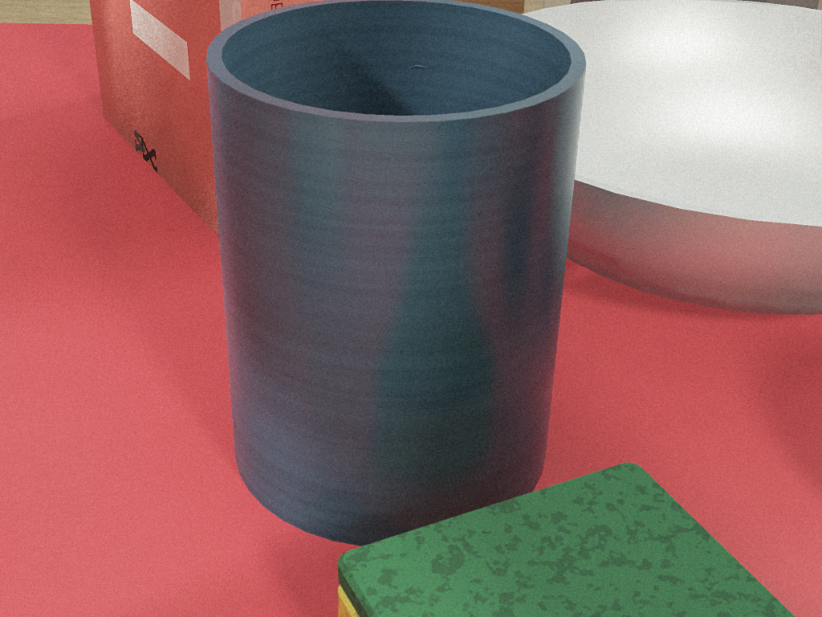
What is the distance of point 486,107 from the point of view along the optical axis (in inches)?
10.72

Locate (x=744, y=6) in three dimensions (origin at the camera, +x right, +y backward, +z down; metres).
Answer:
(0.126, -0.435, -0.114)

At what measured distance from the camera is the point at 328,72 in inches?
10.67

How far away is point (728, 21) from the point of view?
0.438 m

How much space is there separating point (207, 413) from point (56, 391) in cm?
4.2

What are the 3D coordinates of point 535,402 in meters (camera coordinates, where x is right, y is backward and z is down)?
(0.027, -0.255, 0.021)

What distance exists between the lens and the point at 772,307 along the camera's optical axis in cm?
30.7

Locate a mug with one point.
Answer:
(392, 255)

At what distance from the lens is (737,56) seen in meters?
0.440

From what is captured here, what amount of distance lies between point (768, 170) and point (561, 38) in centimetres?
20.1

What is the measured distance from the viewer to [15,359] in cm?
31.5

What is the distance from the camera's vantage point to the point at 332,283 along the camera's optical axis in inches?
8.74

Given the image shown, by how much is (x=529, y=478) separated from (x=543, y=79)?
0.091m

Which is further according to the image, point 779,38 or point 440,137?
point 779,38

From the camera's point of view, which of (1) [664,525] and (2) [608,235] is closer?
(1) [664,525]

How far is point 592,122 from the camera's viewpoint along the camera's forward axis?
42.7 centimetres

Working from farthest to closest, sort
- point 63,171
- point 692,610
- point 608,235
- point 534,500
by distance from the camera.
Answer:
point 63,171, point 608,235, point 534,500, point 692,610

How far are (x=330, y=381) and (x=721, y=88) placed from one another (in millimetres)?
264
